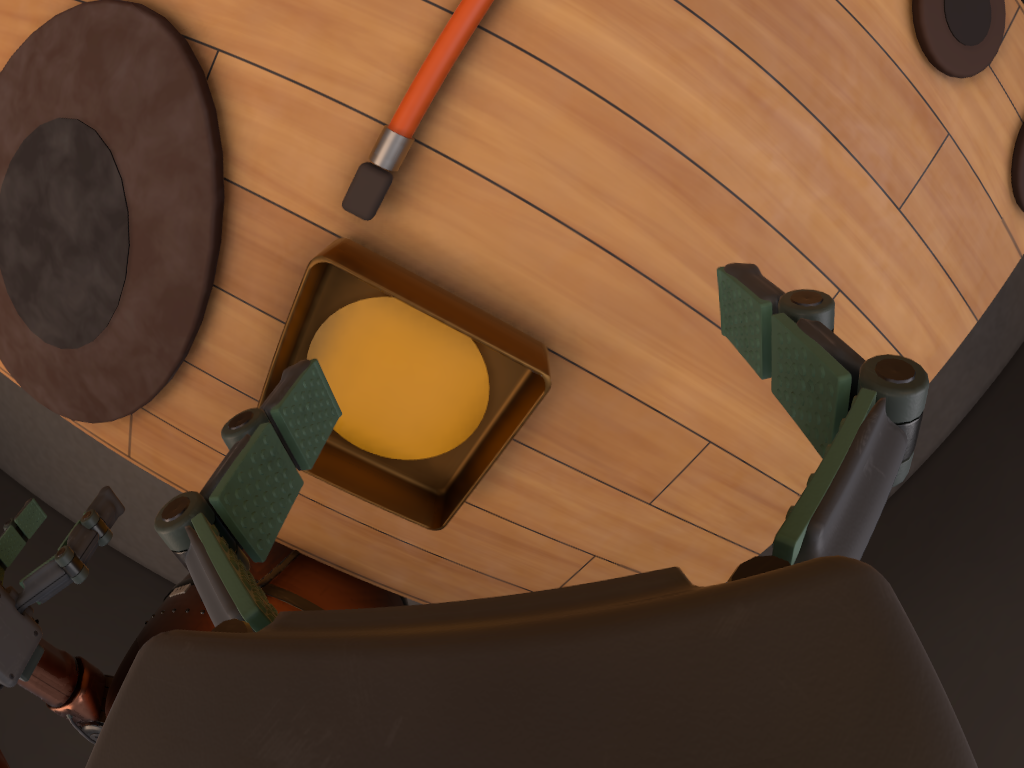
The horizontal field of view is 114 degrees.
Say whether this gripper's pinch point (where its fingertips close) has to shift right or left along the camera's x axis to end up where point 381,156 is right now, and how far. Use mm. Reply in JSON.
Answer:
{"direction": "left", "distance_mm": 105}

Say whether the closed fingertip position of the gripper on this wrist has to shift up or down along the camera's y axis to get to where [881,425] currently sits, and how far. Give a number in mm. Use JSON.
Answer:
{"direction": "down", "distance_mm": 21}

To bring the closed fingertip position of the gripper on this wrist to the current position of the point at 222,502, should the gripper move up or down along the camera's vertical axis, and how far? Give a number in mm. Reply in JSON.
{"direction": "down", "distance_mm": 43}

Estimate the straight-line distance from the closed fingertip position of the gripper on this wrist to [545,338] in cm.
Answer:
31.9

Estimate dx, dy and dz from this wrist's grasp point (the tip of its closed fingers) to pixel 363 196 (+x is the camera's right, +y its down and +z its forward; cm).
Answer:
(-12.2, -13.8, 21.7)

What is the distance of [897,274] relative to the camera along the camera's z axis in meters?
0.434

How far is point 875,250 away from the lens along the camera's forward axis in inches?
16.65

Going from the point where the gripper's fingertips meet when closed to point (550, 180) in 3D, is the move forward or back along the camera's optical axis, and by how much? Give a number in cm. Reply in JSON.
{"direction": "forward", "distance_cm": 24.0}

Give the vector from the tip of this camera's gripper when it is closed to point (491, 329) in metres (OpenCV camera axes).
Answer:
(-0.019, -0.034, 0.274)

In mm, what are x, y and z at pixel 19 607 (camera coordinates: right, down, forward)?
(-359, 163, 227)

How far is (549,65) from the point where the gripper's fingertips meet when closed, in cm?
30.9

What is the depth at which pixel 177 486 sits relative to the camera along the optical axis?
610mm

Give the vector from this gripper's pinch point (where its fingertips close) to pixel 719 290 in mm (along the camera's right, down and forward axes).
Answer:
(66, -17, -14)

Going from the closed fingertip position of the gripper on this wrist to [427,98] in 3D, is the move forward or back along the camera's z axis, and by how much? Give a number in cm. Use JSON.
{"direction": "forward", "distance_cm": 18.7}

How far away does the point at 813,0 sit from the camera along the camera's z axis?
12.07 inches

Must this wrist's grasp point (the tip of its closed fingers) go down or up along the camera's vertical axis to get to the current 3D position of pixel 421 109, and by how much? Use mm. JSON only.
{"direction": "up", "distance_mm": 202}

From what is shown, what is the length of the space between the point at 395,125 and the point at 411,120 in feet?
0.044

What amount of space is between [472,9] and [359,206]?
7.20 inches

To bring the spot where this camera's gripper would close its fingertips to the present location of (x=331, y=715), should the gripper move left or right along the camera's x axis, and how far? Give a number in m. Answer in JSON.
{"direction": "left", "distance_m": 0.018}
